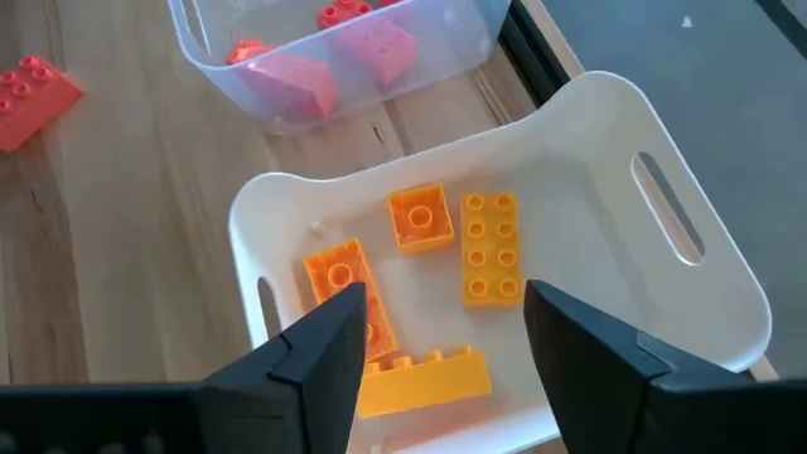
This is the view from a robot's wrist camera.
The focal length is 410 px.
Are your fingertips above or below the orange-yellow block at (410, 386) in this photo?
above

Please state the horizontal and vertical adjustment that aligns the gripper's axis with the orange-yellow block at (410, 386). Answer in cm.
left by 1 centimeter / down by 9 centimeters

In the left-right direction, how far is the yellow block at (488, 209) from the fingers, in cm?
right by 3 centimeters

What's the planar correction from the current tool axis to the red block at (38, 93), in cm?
left by 27 centimeters / up by 4 centimeters

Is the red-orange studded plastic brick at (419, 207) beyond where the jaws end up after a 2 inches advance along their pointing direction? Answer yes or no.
yes

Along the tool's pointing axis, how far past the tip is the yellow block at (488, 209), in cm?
approx. 13 centimeters

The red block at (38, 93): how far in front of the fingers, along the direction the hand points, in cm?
approx. 20 centimeters

